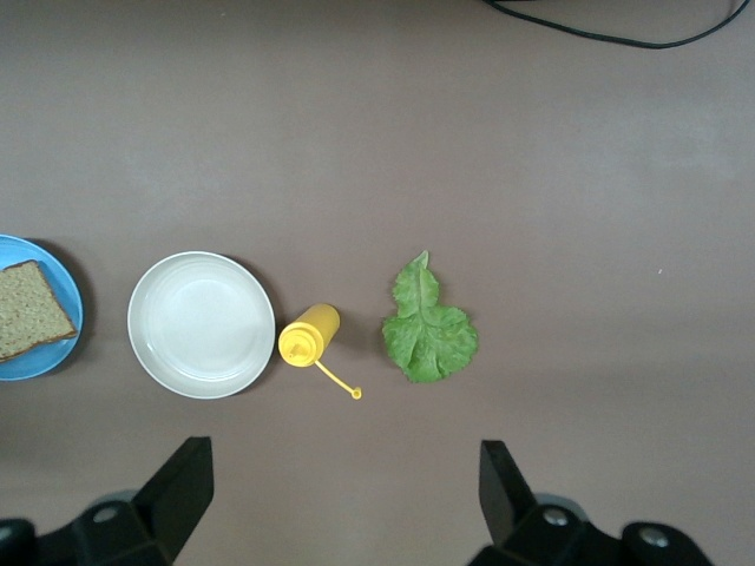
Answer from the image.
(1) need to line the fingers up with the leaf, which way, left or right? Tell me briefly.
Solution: Confirmed: right.
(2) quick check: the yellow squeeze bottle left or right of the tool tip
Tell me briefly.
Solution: Should be left.
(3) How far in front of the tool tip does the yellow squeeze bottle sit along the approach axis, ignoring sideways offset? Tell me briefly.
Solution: 29.6 cm along the approach axis.
